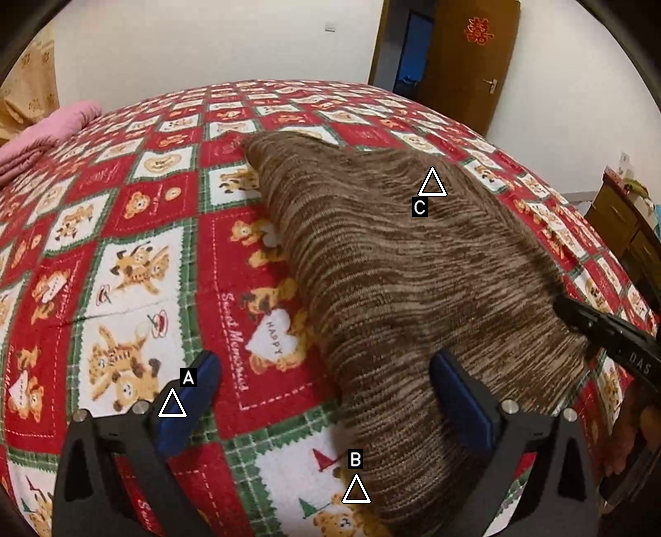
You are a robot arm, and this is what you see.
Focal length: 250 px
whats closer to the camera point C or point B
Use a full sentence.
Between point C and point B, the one that comes first in depth is point B.
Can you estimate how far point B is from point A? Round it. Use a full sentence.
A straight line from point A to point B would be 8 cm long.
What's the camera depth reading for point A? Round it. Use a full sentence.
Point A has a depth from the camera of 7 cm.
